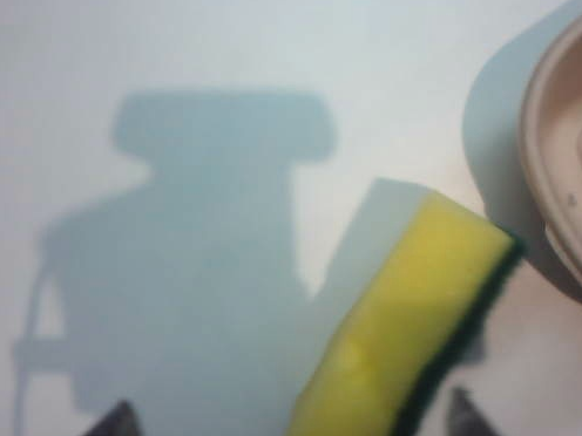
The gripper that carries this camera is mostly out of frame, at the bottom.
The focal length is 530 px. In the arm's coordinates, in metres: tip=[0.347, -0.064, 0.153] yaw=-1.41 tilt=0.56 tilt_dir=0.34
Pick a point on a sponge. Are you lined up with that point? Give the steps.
Sponge: at (418, 314)
Going straight down, the gripper lands at: (351, 310)
Gap right in the picture ~ 0.024 m
Gap up in the picture ~ 0.007 m
Picture right, in the arm's axes = (cos(yaw), sin(yaw)) = (cos(-1.41), sin(-1.41)) = (0.160, -0.987)
Picture up, in the arm's axes = (-sin(yaw), cos(yaw)) = (0.987, 0.160)
Move = gap right * picture right + gap up * picture up = 0.024 * (0.160, -0.987) + 0.007 * (0.987, 0.160) = (0.011, -0.023) m
New position = tip + move = (0.347, -0.064) + (0.011, -0.023) = (0.358, -0.087) m
Distance to move = sqrt(0.011**2 + (-0.023)**2) = 0.025 m
Lined up (within 0.02 m)? 0.025 >= 0.02, so no
